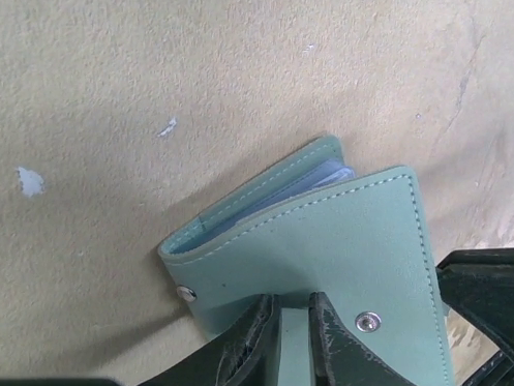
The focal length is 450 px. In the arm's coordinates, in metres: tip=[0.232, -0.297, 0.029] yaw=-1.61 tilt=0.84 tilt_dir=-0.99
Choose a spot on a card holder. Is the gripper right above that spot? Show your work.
Card holder: pixel (336, 241)
Spot straight below the gripper: (291, 301)
Gap right in the image ≈ 0.011 m
Gap up in the image ≈ 0.021 m
Image right, in the arm's axes = (cos(yaw), sin(yaw)) = (cos(-1.61), sin(-1.61)) = (-0.039, -0.999)
Image up, in the arm's axes = (-sin(yaw), cos(yaw)) = (0.999, -0.039)
Move = gap right × image right + gap up × image up = 0.011 × (-0.039, -0.999) + 0.021 × (0.999, -0.039) = (0.021, -0.012) m
Target = tip + move = (0.232, -0.297) + (0.021, -0.012) = (0.253, -0.309) m
Distance to move = √(0.021² + (-0.012)²) = 0.024 m
Lined up (within 0.02 m)? 0.024 ≥ 0.02, so no
